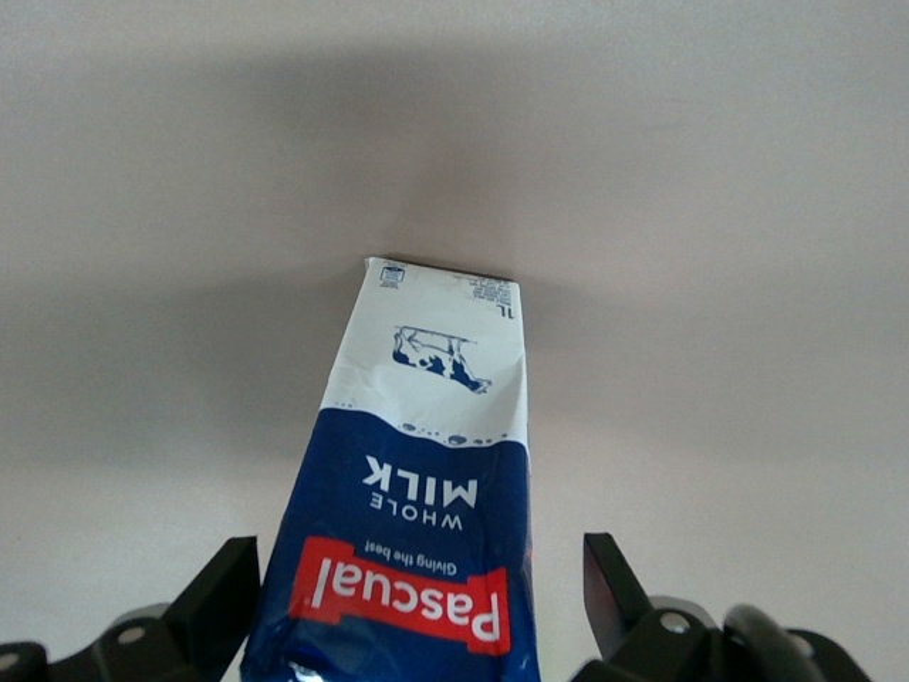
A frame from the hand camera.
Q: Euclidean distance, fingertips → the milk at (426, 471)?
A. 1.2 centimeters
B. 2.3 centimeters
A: B.
